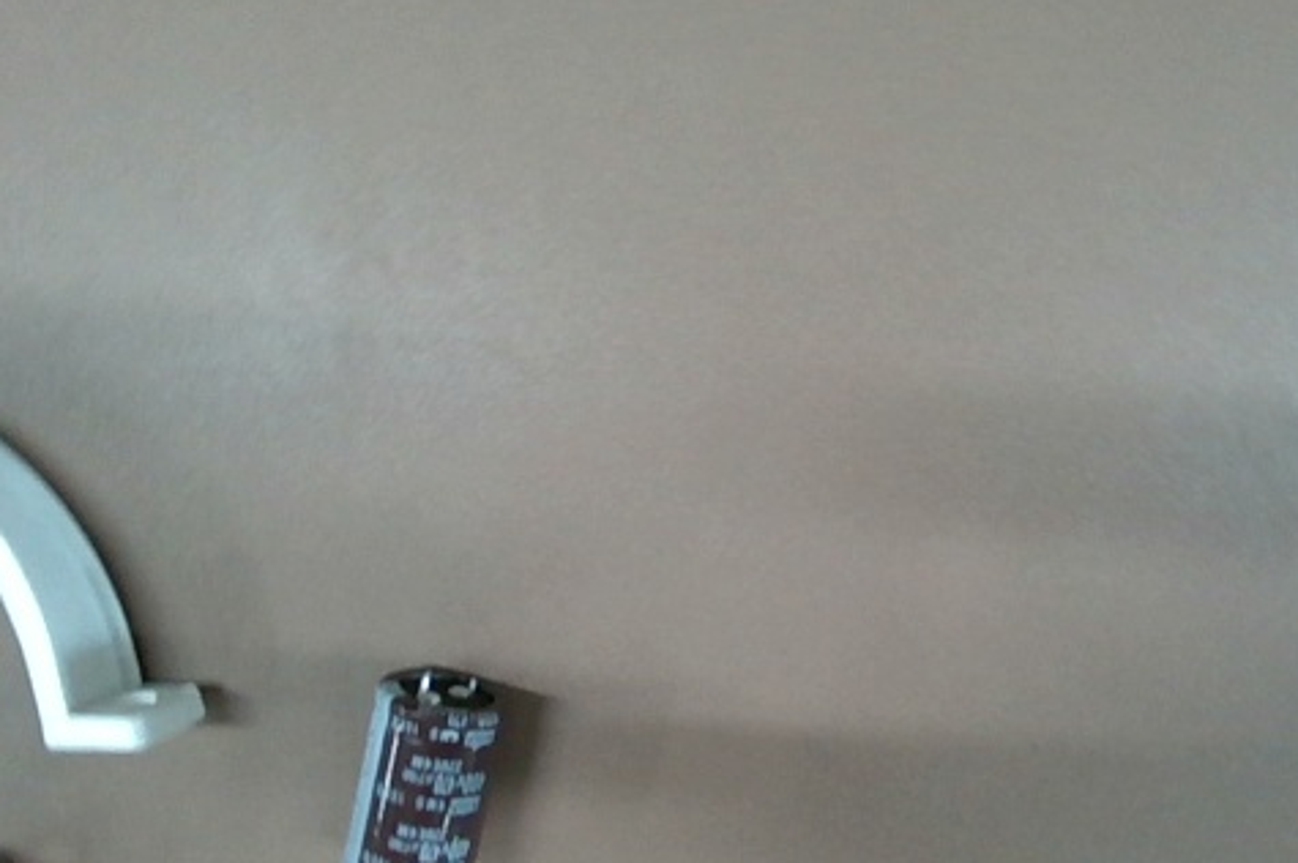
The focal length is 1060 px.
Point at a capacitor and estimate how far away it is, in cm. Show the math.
Pixel: (430, 790)
Endpoints: (362, 775), (485, 797)
Size in pixels = √((485 − 362)² + (797 − 775)²) = 125 px
Actual size ≈ 2.7 cm
Distance from the camera = focal length × actual size ÷ size in pixels = 1060 × 2.7 ÷ 125 = 22.9 cm
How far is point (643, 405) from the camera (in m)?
0.242
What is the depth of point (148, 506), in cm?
25.3
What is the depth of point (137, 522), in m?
0.254
